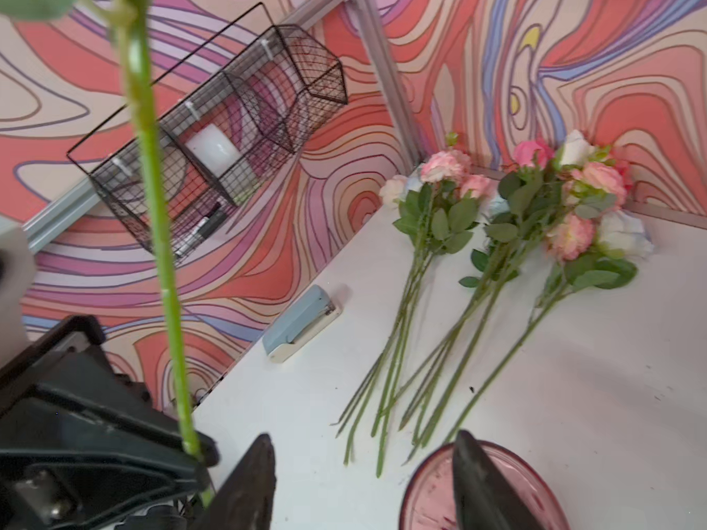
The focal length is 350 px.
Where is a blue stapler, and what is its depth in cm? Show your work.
Location: (312, 311)
Edges: (266, 351), (329, 297)
Size in pixels = sqrt((329 - 266)**2 + (351 - 297)**2) = 83 px
Real size ~ 14.2 cm
Distance from the camera = focal length * real size / size in pixels = 350 * 14.2 / 83 = 59.9 cm
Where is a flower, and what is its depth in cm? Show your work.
Location: (622, 239)
Edges: (625, 212), (625, 256)
Size in pixels = 256 - 212 = 44 px
Real size ~ 5.6 cm
Distance from the camera = focal length * real size / size in pixels = 350 * 5.6 / 44 = 44.5 cm
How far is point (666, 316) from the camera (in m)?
0.427
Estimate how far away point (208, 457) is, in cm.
16.2
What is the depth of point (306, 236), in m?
0.772
